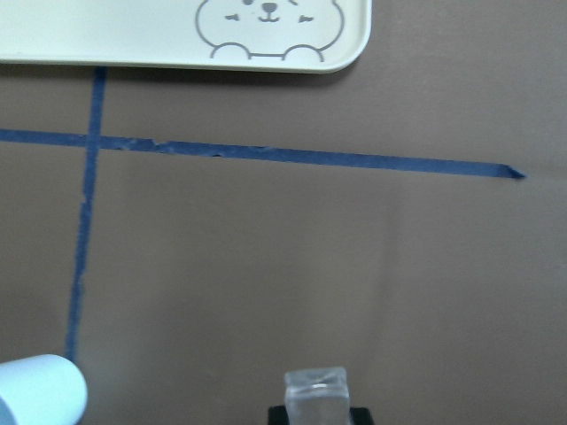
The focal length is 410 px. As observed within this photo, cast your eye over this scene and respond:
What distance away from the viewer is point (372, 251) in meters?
0.299

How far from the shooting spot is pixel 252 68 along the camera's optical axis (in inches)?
12.04

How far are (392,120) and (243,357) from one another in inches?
8.11

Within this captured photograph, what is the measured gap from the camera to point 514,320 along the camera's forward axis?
289 millimetres

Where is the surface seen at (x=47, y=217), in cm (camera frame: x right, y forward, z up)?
(-18.3, 31.6, -0.5)

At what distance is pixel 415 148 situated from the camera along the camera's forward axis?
11.85 inches

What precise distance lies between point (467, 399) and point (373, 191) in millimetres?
161

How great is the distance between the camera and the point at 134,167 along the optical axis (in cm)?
31.4

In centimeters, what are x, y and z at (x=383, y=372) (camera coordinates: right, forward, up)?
(7.0, 29.3, -11.5)

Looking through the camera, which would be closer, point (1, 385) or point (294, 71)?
point (1, 385)

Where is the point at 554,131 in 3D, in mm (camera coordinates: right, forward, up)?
(195, 296, 58)

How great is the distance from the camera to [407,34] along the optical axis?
0.307 meters

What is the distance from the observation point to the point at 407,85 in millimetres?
304

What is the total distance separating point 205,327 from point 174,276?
4.4cm

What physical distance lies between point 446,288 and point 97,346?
261 millimetres

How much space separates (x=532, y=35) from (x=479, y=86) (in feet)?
0.178

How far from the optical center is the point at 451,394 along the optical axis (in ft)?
0.947

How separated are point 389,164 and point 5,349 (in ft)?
1.057

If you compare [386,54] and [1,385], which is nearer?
[1,385]

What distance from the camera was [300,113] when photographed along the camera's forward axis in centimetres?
30.8
